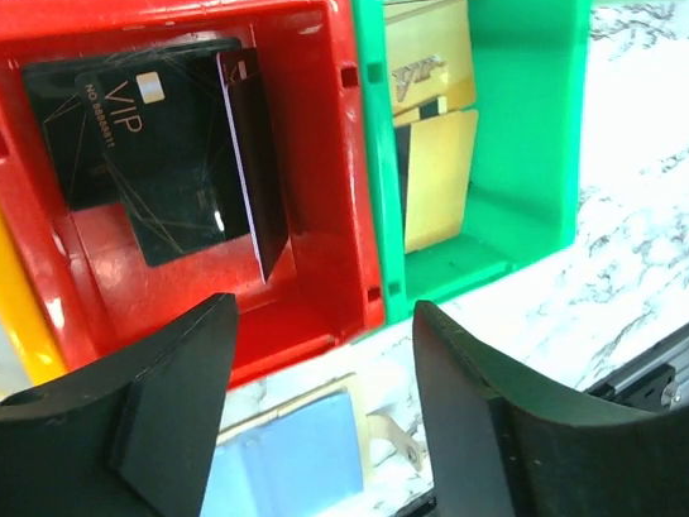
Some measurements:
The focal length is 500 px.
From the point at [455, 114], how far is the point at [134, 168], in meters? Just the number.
0.166
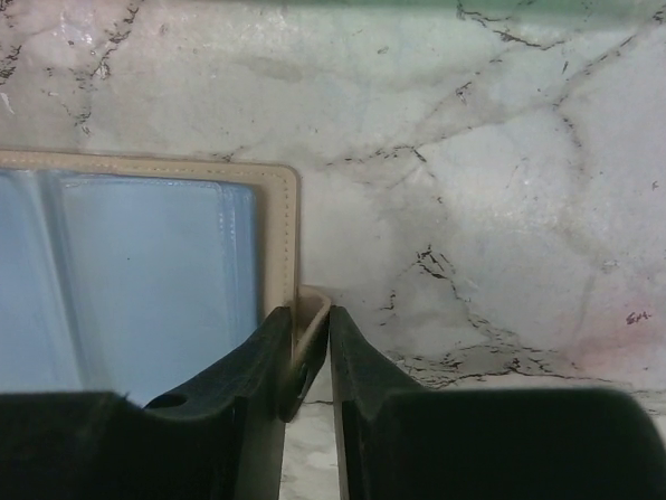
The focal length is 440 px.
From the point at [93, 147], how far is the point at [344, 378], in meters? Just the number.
0.115
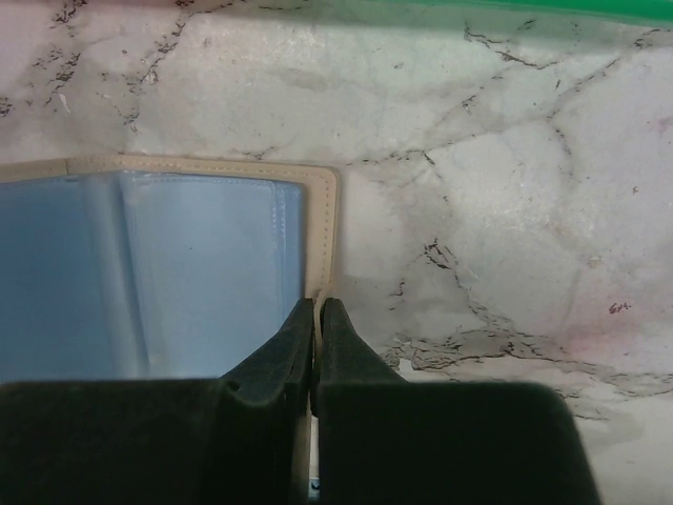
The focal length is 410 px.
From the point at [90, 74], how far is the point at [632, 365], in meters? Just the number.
0.230
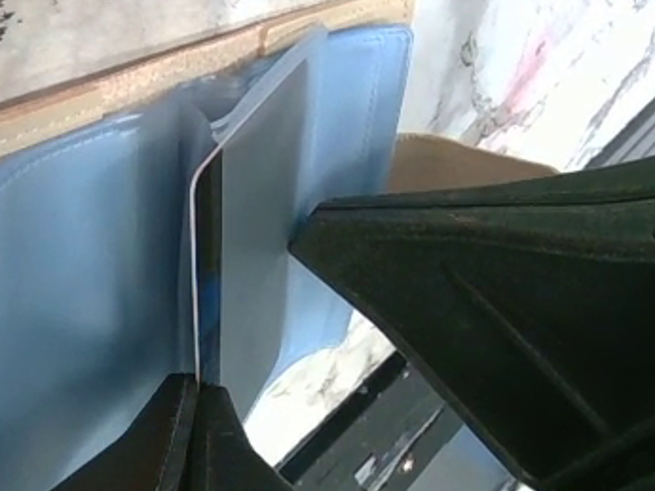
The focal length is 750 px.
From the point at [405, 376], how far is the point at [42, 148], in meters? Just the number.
0.263
